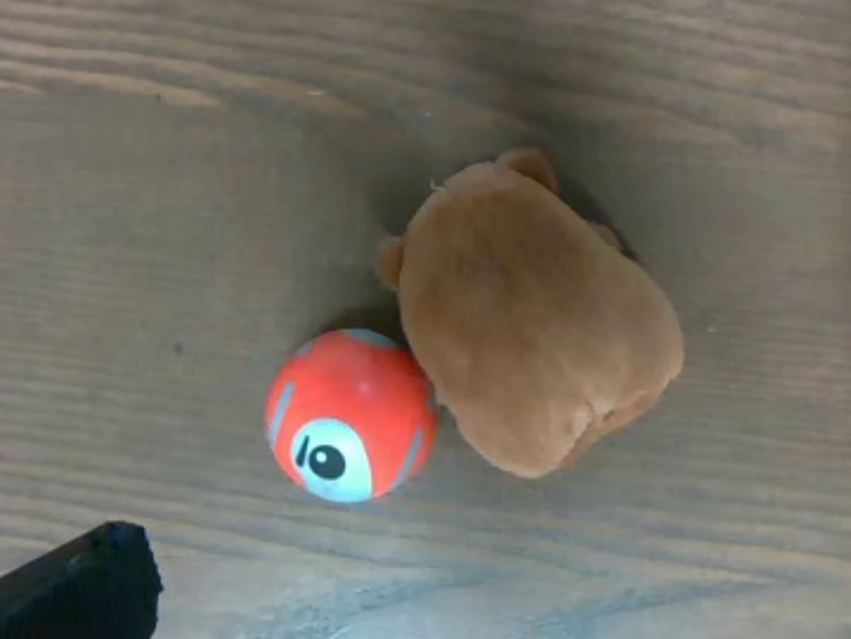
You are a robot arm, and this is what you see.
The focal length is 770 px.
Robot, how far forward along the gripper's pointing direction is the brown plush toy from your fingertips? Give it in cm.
12.8cm
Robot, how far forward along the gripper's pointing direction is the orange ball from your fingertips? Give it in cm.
13.4cm
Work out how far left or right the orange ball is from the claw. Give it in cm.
4.9cm to the left
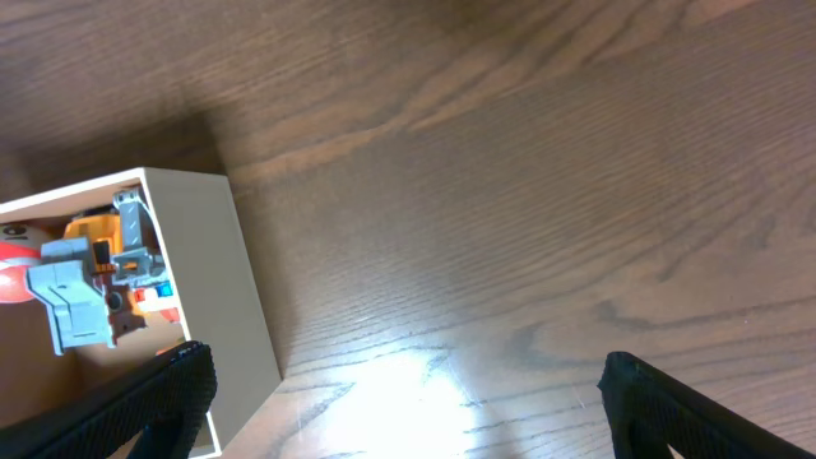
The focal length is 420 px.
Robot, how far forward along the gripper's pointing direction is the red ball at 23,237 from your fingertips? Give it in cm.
19.4cm
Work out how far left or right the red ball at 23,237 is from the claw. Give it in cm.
27.8cm to the left
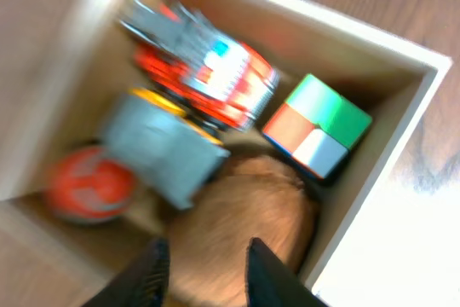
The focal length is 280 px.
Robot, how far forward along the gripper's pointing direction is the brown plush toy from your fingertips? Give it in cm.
6.2cm
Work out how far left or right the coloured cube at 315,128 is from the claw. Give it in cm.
7.5cm to the right
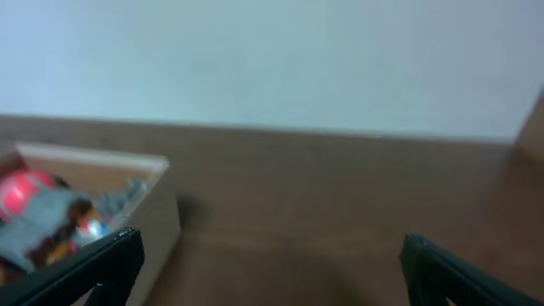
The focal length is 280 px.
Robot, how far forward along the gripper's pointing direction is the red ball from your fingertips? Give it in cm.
16.6cm
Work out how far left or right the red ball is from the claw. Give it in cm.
25.4cm to the left
